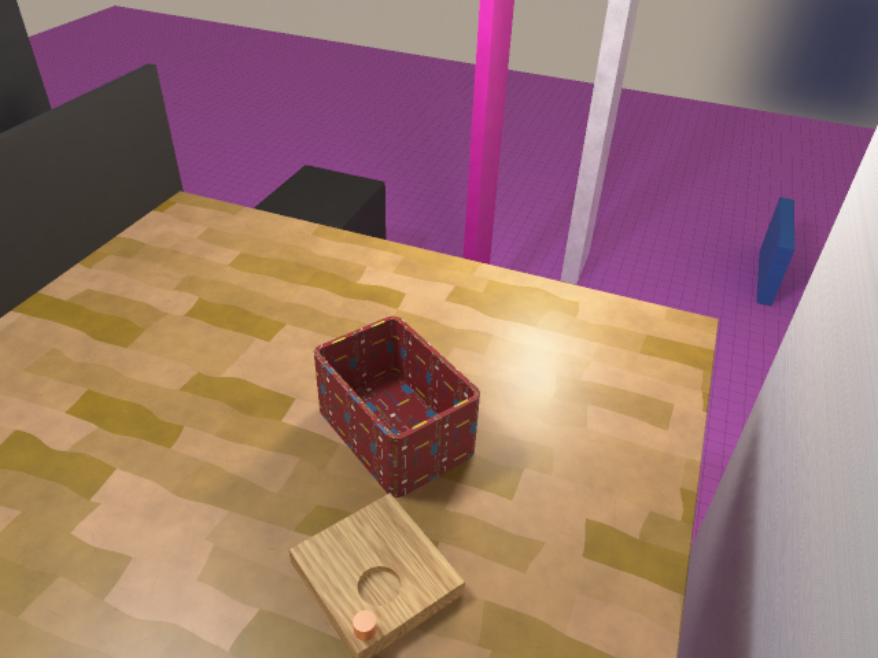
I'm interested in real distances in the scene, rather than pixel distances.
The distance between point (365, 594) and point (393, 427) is 29.6 centimeters.
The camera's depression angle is 39°.
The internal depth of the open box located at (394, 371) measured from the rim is 11.8 centimeters.
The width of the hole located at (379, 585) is 5.5 centimeters.
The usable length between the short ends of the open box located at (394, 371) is 21.5 centimeters.
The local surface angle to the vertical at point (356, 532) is 90°.
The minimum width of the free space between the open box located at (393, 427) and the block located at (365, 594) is 1.5 centimeters.
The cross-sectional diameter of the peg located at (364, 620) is 2.7 centimeters.
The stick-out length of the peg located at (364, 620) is 2.1 centimeters.
